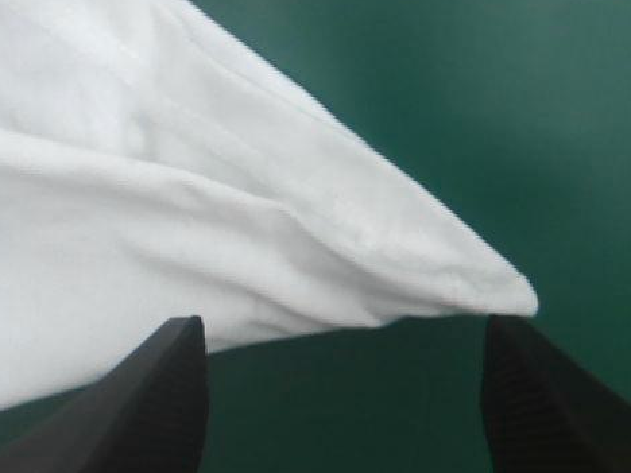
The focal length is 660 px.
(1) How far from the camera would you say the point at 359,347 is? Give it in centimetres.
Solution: 17.3
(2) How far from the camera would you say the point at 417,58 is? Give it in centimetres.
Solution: 15.0
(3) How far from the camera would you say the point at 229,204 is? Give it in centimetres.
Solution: 15.7
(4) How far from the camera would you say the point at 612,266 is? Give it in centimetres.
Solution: 15.9
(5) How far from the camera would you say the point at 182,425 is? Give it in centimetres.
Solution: 11.0
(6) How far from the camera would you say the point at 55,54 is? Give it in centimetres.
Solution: 15.6
